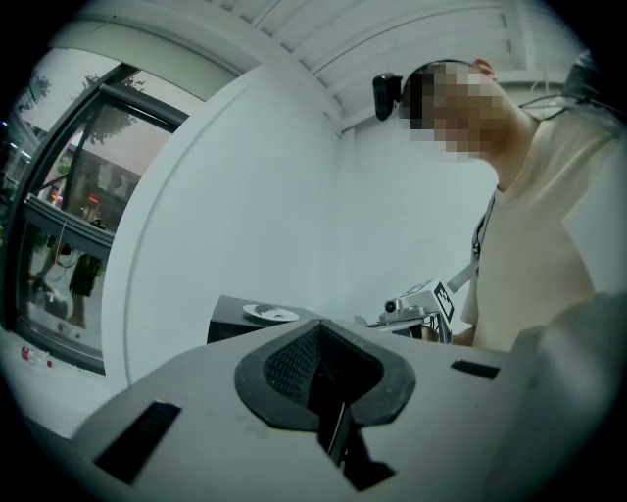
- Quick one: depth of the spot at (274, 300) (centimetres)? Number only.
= 68.3
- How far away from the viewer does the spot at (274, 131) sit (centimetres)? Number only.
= 73.7
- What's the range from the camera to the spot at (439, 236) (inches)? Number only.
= 24.9
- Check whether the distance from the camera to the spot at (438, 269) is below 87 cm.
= Yes.
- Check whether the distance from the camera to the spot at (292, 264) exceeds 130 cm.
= No.
